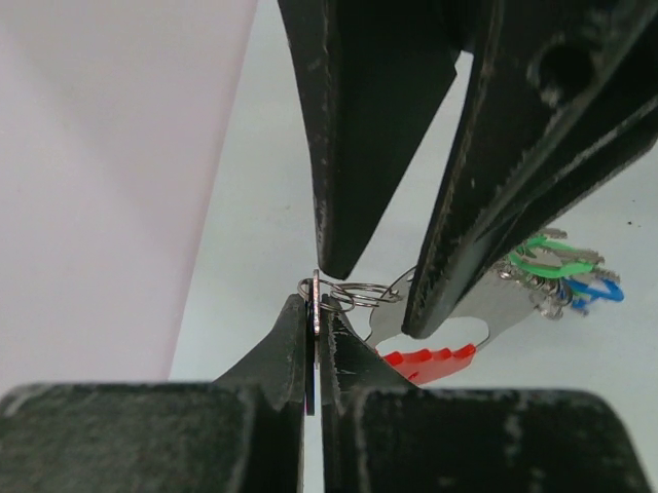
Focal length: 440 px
- Tell me the distance between the camera and the surface at (x=185, y=338).
(A) 2.40 m
(B) 0.69 m
(C) 1.29 m
(D) 4.46 m
- B
- Is the surface at (x=598, y=74) farther from the camera than the surface at (x=242, y=203), or is it the other way around?
(A) the surface at (x=598, y=74)
(B) the surface at (x=242, y=203)
- B
- From where the camera stands, is the surface at (x=538, y=160) or the surface at (x=65, y=247) closer?
(A) the surface at (x=65, y=247)
(B) the surface at (x=538, y=160)
- B
- Judging from the image, how far is the surface at (x=65, y=247) from the surface at (x=598, y=74)?
(A) 1.52 m
(B) 0.65 m
(C) 1.00 m
(D) 0.43 m
- B
- Is the surface at (x=75, y=364) less than 0.3 m away from where the picture was taken?
(A) No
(B) Yes
- A
